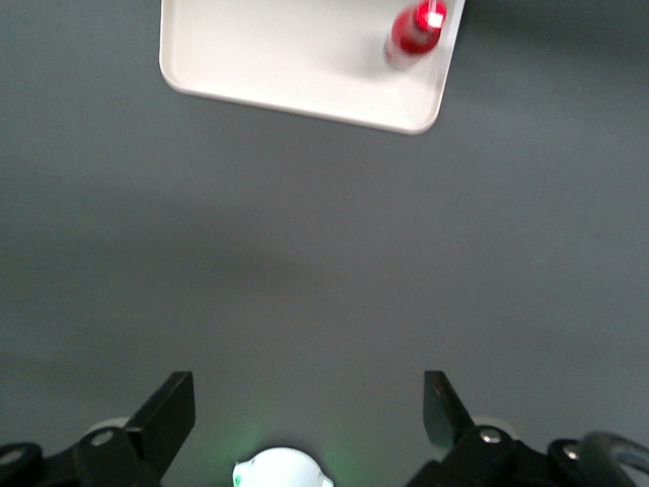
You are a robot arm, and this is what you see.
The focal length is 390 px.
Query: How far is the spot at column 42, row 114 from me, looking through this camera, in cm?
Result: about 53.8 cm
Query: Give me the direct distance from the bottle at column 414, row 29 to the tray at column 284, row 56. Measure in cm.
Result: about 19.9 cm
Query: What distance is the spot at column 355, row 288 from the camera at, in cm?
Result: about 61.3 cm
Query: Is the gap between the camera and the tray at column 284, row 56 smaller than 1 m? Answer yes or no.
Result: yes
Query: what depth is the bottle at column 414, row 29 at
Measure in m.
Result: about 0.380 m
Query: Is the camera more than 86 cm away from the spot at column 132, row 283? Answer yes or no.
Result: no
